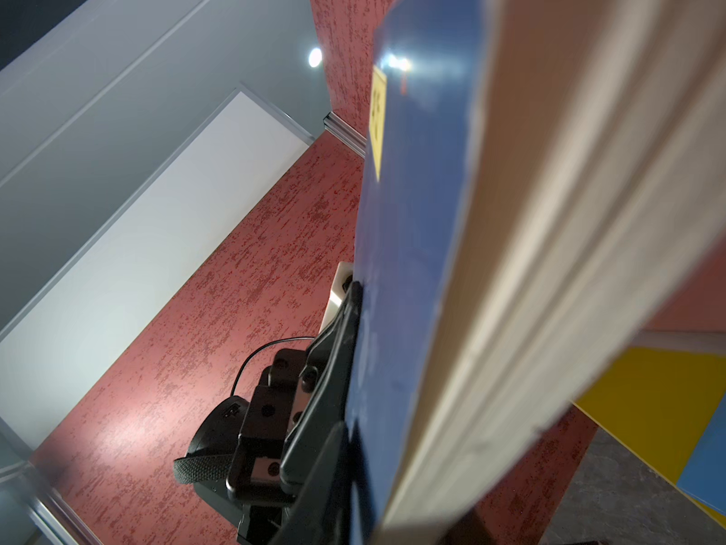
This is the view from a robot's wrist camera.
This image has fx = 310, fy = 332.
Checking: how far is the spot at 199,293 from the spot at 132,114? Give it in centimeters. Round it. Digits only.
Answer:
118
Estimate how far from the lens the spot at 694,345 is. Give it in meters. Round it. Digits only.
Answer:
0.11
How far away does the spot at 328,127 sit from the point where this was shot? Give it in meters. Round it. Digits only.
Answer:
0.82
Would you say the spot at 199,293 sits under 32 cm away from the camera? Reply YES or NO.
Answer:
NO
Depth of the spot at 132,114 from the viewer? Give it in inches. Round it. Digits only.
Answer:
56
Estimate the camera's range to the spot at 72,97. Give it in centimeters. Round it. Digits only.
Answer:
125
